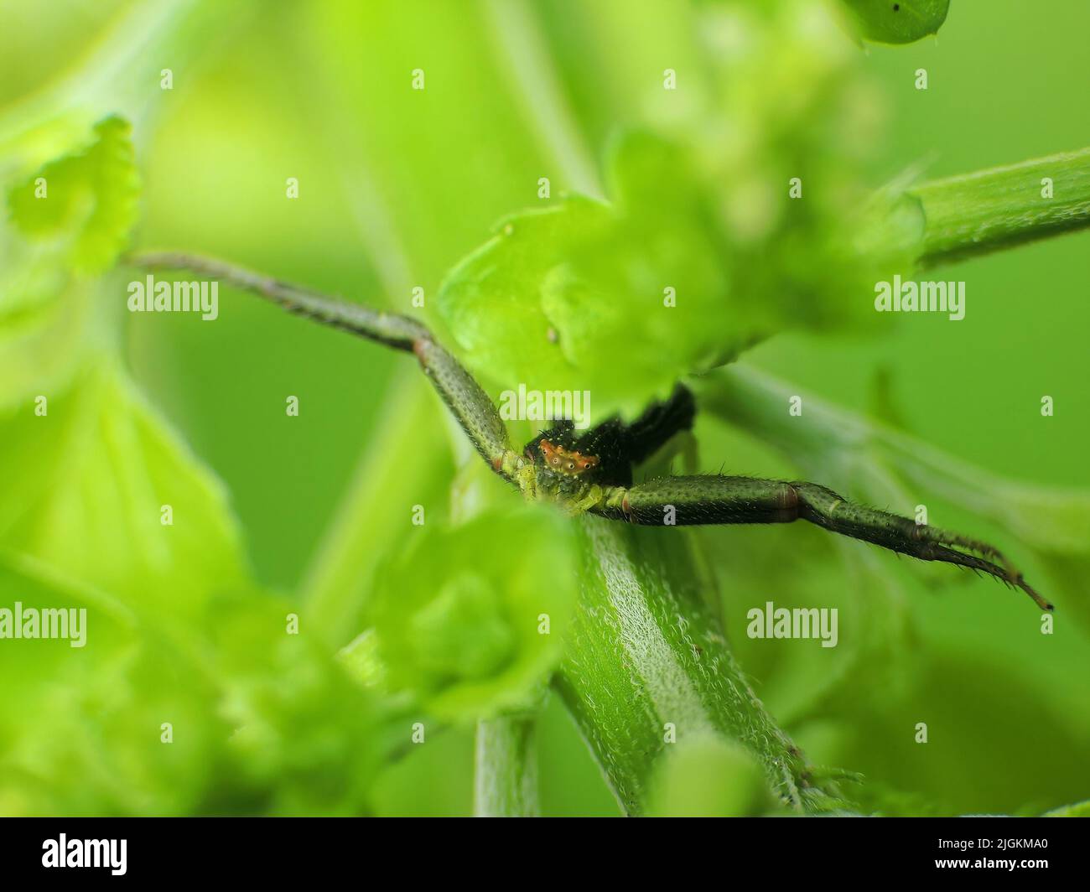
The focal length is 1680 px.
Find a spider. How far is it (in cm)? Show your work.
Pixel: (614, 448)
Edges: (130, 258), (1045, 605)
Size in pixels = √((1045 − 130)² + (605 − 258)²) = 979 px
Actual size ≈ 1.7 cm
Depth = focal length × actual size ÷ size in pixels = 1680 × 1.7 ÷ 979 = 2.9 cm
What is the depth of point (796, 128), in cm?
2.4
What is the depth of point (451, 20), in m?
0.038
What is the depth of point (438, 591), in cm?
2.6
